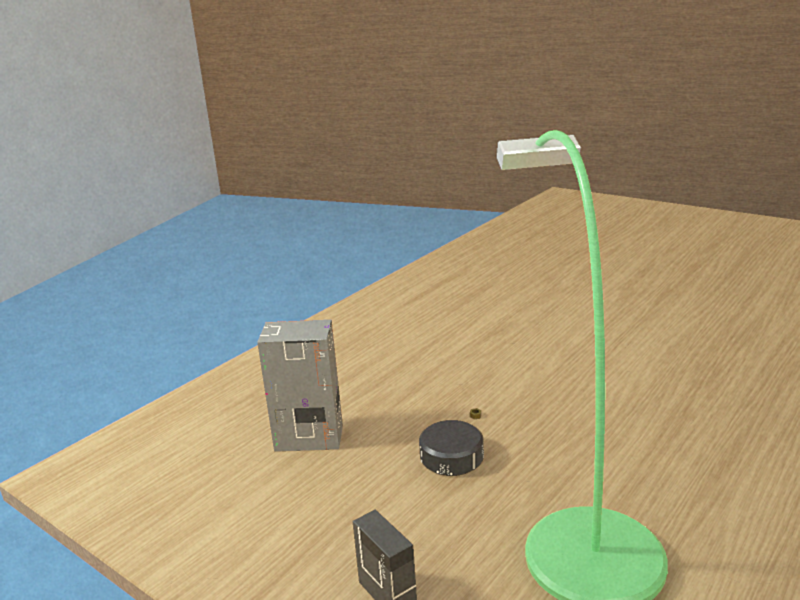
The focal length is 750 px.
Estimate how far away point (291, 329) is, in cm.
99.5
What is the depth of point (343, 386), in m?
1.189
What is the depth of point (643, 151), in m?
3.661
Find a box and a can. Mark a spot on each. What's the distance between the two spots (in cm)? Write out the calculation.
Box: at (301, 385), depth ≈ 99.3 cm
Can: at (451, 447), depth ≈ 96.5 cm
Gap across the image ≈ 21.1 cm
Depth gap = 99.3 - 96.5 = 2.8 cm
Total distance = √(gap across the image² + depth gap²) = √(21.1² + 2.8²) = 21.3 cm
